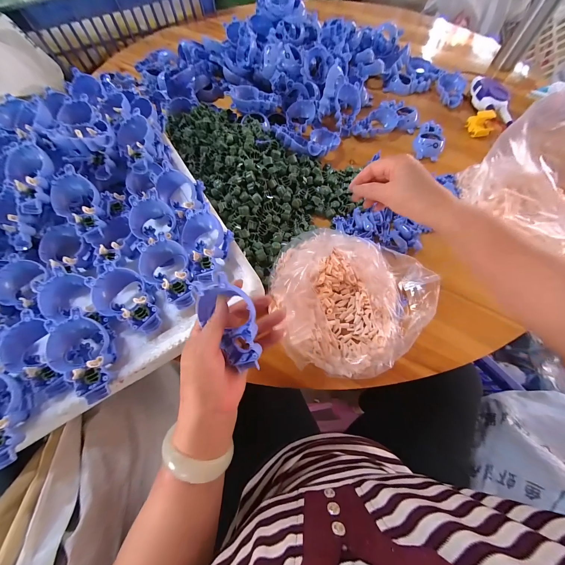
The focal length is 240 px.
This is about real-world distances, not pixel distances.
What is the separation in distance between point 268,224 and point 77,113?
38.0 centimetres

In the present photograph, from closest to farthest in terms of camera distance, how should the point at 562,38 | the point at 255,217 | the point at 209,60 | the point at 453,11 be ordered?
the point at 255,217 < the point at 209,60 < the point at 453,11 < the point at 562,38

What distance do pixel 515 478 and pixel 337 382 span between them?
0.415 m

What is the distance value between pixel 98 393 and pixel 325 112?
0.607 m

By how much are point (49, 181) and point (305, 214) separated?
36.9cm

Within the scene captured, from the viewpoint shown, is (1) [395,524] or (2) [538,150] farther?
(2) [538,150]

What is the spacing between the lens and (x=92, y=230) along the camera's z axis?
32.9 centimetres

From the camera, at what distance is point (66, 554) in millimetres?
237

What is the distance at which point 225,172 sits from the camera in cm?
41.4

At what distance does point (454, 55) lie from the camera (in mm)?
859

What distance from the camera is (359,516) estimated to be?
21.7cm

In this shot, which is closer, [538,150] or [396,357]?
[396,357]

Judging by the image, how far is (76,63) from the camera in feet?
2.468

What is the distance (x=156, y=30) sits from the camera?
2.531 feet

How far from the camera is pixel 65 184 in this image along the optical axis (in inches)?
13.10

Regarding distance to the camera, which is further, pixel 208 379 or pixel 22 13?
pixel 22 13

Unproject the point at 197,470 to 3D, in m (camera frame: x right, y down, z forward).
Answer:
(-0.078, 0.173, 0.220)

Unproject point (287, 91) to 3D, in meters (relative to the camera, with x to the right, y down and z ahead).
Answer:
(0.011, -0.412, 0.518)

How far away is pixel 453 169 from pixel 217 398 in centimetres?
56.8

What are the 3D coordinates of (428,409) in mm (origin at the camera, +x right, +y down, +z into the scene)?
(312, 272, 511)

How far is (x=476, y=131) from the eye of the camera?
0.500m

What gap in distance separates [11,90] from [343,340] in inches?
37.00

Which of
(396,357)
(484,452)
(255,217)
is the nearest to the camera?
(396,357)
